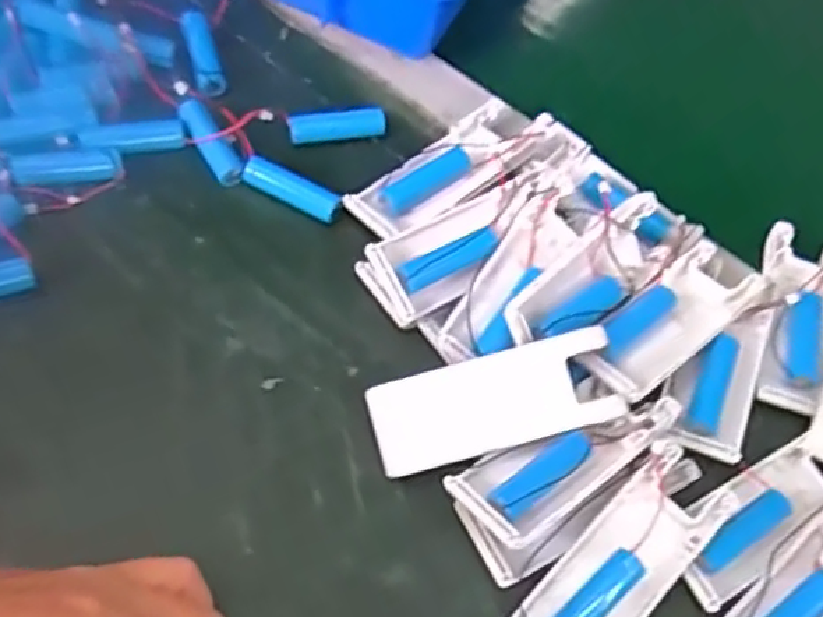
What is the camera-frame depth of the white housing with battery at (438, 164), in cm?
43.1
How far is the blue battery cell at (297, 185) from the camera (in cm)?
41.4
